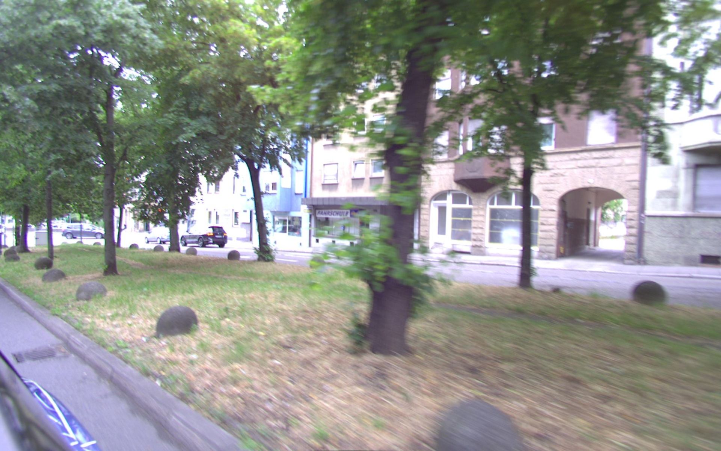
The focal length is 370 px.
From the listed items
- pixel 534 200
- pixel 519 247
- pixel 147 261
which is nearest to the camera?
pixel 147 261

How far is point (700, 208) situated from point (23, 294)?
64.0 ft

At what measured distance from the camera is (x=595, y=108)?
4797mm

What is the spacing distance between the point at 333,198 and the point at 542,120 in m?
18.7

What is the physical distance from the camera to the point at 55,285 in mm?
7849

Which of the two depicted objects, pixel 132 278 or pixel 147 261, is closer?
pixel 132 278

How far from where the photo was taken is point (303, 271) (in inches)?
361

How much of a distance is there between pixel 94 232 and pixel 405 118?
4902 centimetres

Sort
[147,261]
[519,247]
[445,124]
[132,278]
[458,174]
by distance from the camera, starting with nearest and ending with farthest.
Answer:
1. [445,124]
2. [132,278]
3. [147,261]
4. [519,247]
5. [458,174]

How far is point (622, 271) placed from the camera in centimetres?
1270

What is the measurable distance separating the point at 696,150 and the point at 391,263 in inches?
451

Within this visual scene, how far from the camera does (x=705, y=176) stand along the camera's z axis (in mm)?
13147

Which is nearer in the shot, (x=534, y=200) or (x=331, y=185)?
(x=534, y=200)

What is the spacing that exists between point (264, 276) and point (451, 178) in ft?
43.2

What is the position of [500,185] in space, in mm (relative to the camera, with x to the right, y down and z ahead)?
(6886, -1797, 17718)

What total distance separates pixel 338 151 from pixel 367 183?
11.2ft

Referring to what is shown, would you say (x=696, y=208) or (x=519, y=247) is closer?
(x=696, y=208)

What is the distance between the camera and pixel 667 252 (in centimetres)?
1370

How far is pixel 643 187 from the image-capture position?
1418cm

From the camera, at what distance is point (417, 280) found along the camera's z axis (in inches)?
334

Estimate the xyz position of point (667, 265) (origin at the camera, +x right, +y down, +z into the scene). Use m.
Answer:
(11.41, 1.44, 13.68)

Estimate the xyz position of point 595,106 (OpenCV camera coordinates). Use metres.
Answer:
(3.08, -1.46, 4.80)

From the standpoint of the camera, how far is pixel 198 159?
1264cm
